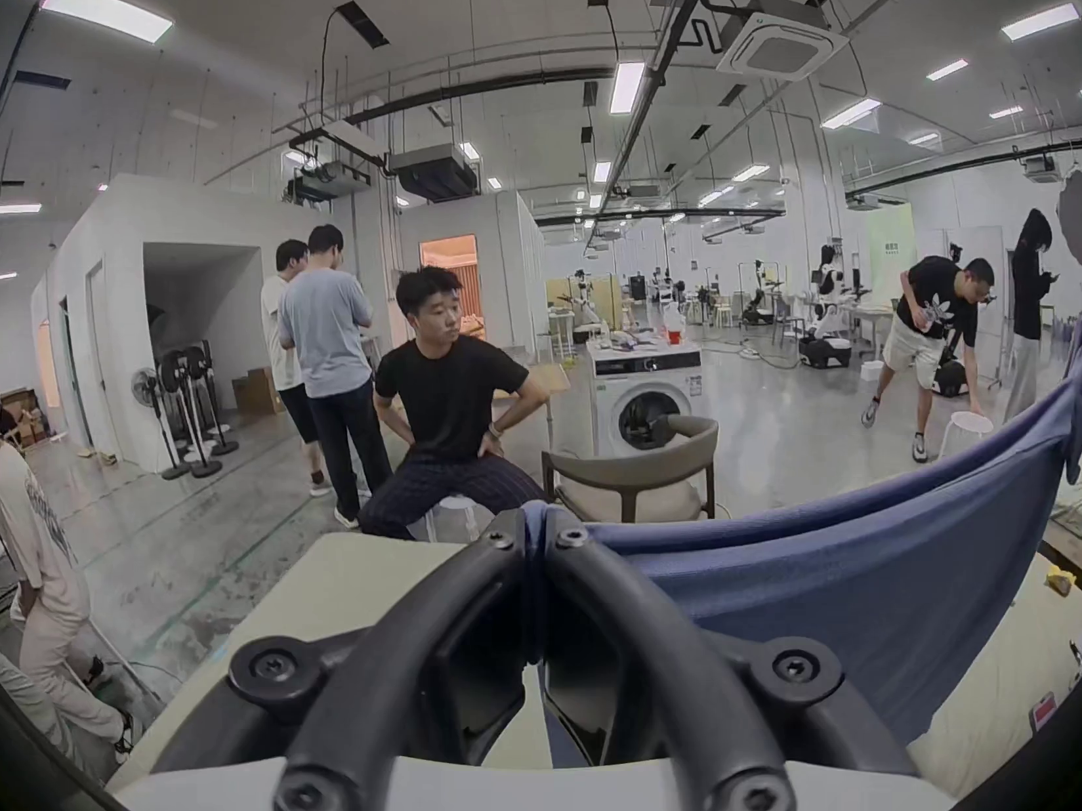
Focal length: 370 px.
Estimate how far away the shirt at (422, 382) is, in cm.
145.3
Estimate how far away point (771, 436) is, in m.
2.505
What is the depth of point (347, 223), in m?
5.960
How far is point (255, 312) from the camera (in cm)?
436.9
